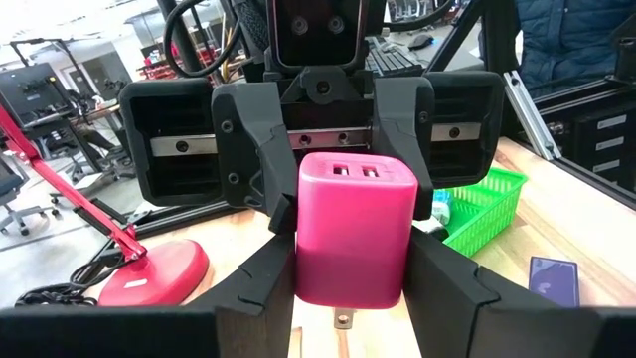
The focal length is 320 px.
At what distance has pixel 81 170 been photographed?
4294 mm

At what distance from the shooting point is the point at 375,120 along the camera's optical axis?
0.441ft

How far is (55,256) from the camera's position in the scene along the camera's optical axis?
8.942 feet

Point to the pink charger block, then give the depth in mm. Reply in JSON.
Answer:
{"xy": [357, 237], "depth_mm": 86}

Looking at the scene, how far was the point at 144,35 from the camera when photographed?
467.4 centimetres

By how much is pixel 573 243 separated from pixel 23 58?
546.3cm

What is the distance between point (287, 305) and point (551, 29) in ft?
4.222

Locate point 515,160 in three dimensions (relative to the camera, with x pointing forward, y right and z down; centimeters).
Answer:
(47.5, 28.9, -3.2)

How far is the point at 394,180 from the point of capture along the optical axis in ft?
0.281

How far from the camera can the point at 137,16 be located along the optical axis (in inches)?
180.41

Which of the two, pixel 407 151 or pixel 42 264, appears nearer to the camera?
pixel 407 151

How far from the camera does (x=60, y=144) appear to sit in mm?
4016

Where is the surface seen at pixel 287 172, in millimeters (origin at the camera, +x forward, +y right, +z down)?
(101, -10, -3)

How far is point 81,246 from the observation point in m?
2.739

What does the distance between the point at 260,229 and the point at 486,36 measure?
456 millimetres

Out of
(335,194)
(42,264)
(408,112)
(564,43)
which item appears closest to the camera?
(335,194)

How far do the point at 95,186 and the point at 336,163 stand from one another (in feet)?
15.621

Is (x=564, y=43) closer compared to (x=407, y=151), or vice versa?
(x=407, y=151)
